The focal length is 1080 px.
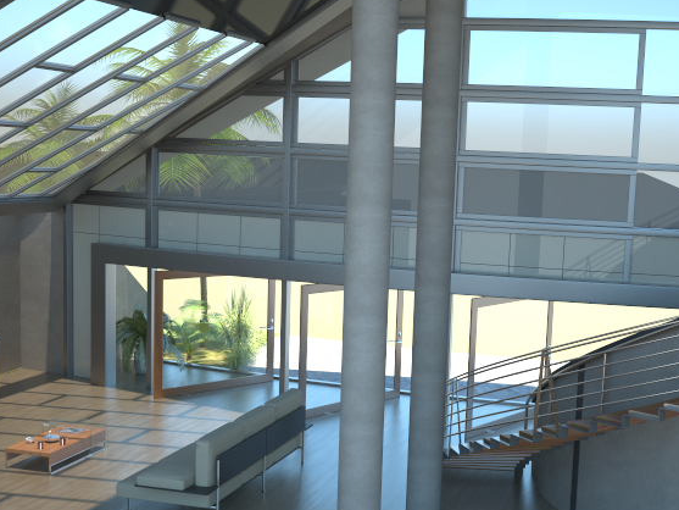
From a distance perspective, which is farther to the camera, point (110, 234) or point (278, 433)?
point (110, 234)

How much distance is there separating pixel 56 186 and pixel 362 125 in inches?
359

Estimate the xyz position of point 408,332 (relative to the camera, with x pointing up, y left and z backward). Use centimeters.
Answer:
(-170, -153, -2369)

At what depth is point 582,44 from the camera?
47.4 feet

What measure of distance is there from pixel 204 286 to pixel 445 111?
23.8ft

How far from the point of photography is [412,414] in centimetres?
1144

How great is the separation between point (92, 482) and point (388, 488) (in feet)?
11.2

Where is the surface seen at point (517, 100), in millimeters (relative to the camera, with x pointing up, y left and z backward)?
(2112, -2438, -14745)

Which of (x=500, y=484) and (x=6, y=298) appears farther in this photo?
(x=6, y=298)

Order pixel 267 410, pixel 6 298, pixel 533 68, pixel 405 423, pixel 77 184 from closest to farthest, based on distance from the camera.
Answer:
pixel 267 410
pixel 533 68
pixel 405 423
pixel 77 184
pixel 6 298

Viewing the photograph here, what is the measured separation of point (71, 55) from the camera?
11.8m

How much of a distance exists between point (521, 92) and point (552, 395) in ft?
19.8

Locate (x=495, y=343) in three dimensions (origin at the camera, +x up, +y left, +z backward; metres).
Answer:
(-1.25, -2.21, -15.19)

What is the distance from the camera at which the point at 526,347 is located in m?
15.9

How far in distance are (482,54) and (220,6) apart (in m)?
4.15

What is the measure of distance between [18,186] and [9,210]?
2.76 feet

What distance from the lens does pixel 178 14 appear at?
12.0 meters

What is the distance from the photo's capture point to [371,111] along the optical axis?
29.1ft

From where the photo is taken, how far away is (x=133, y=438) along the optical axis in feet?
47.8

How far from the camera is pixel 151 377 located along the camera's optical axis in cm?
1741

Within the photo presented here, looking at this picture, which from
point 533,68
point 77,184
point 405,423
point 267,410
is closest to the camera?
point 267,410

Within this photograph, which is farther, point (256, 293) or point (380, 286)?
point (256, 293)

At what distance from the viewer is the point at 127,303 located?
65.8 feet
